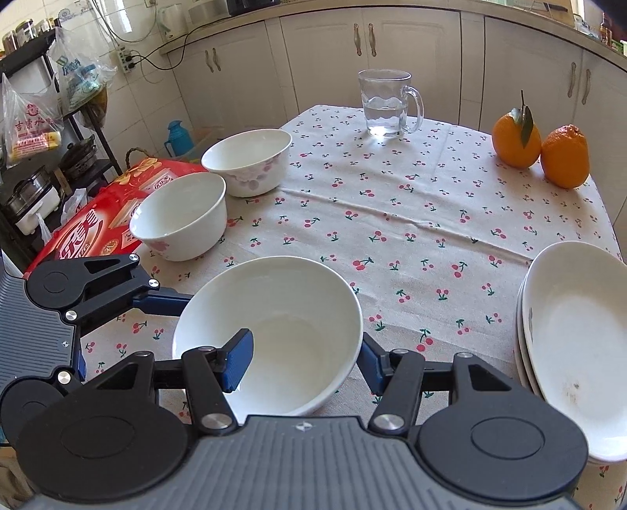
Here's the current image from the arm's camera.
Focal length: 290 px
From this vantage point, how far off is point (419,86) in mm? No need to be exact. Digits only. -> 905
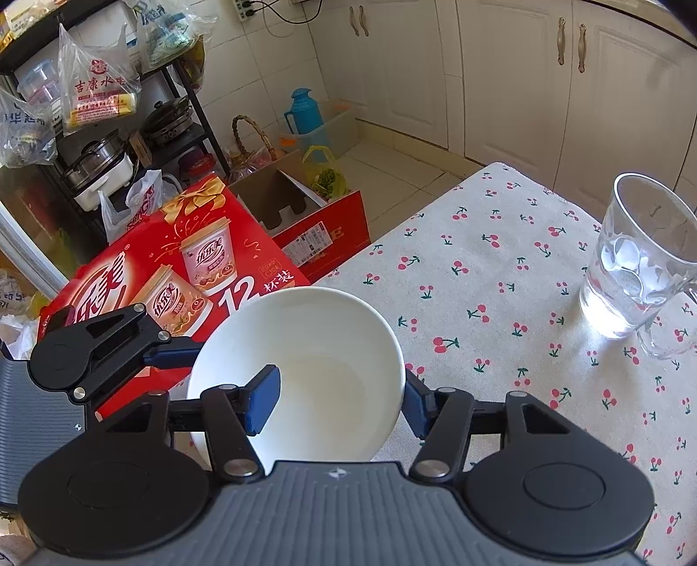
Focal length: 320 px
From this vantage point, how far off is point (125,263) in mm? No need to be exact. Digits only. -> 398
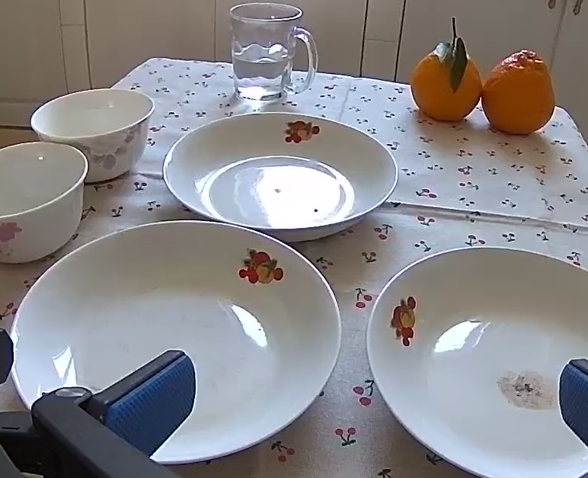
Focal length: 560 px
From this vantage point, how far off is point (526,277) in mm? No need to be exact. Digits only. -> 346
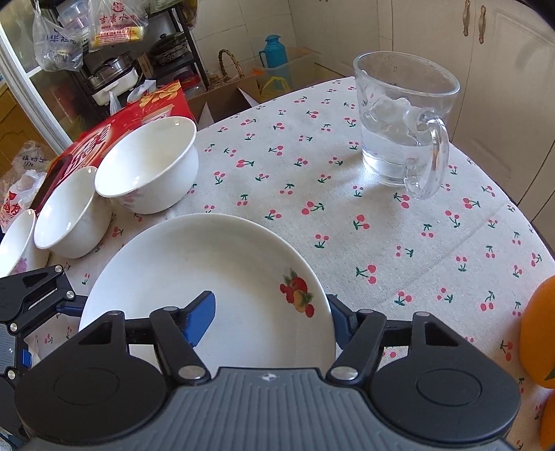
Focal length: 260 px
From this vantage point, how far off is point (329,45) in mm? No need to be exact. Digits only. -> 1142
